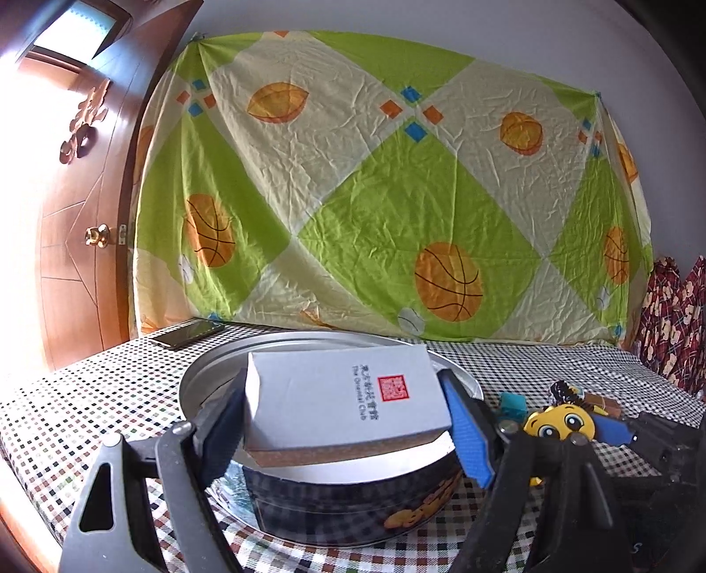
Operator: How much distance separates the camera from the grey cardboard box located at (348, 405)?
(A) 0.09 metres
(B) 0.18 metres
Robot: (A) 0.09 metres
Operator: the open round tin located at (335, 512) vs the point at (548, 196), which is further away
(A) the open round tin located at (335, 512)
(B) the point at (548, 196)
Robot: (B) the point at (548, 196)
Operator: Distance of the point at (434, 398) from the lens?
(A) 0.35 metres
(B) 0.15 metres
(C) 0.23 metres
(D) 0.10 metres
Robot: (D) 0.10 metres
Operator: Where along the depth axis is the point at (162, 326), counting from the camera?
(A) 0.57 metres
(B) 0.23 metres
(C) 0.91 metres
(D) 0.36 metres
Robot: (A) 0.57 metres
